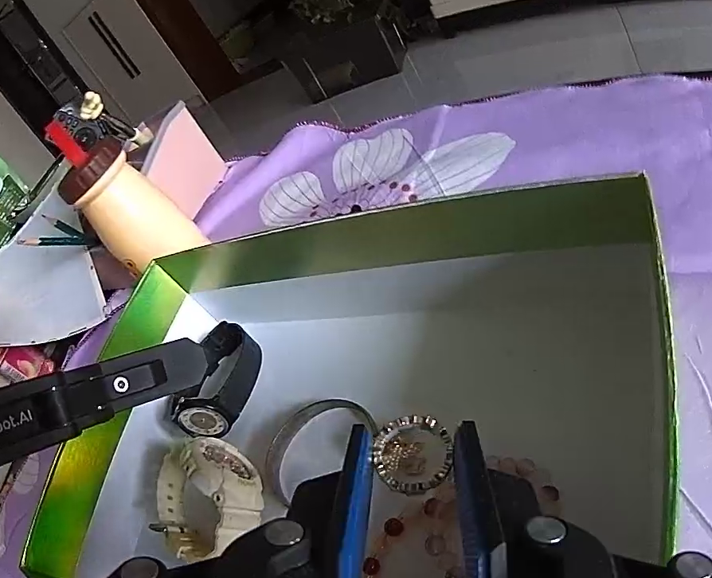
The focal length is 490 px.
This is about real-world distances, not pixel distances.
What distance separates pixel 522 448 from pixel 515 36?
62.55 inches

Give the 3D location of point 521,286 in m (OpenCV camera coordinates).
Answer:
(0.075, -0.002, 0.214)

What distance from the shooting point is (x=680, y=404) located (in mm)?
160

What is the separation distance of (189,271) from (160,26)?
255.6 centimetres

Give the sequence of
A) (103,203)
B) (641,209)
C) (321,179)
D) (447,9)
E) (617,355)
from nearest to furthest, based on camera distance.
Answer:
(641,209)
(617,355)
(103,203)
(321,179)
(447,9)

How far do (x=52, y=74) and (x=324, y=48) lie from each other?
2.844m

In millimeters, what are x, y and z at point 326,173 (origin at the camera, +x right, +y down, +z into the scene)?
(-26, -98, 408)

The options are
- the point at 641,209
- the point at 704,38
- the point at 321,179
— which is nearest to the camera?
the point at 641,209

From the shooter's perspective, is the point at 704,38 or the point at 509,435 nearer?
the point at 509,435

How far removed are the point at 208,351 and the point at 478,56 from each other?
4.764 feet

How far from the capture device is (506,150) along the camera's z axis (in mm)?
312

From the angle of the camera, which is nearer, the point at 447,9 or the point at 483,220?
the point at 483,220

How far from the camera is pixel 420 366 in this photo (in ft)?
0.768

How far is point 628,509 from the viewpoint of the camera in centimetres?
14.5

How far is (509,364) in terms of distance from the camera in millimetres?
210

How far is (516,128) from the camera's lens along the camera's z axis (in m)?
0.324

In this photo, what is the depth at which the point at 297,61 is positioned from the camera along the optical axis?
161.7cm

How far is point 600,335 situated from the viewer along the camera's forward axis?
0.633 ft

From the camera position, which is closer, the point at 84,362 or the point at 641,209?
the point at 641,209

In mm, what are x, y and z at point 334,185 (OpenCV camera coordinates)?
(-18, -84, 389)

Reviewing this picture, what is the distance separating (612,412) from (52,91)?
427.9 centimetres

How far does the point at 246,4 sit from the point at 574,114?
3257 mm

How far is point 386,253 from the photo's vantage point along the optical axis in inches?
8.85
